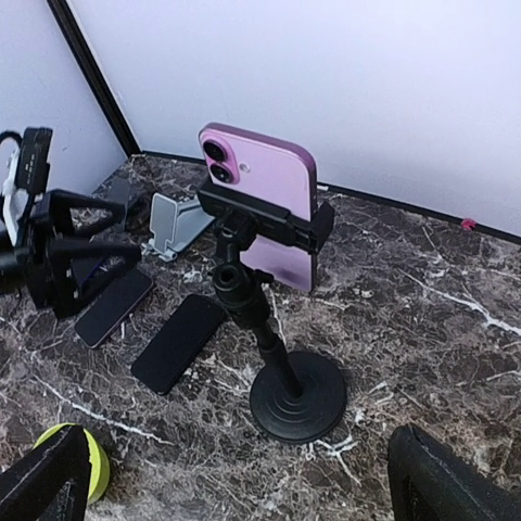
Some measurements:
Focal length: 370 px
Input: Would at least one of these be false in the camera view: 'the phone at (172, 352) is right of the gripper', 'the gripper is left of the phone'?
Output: yes
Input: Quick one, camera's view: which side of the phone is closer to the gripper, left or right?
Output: right
